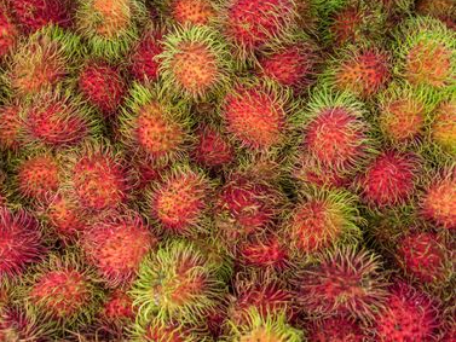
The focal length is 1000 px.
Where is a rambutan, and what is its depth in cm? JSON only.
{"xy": [177, 284], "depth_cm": 67.8}
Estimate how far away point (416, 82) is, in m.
0.714
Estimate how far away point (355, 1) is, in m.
0.750
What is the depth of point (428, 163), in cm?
70.3
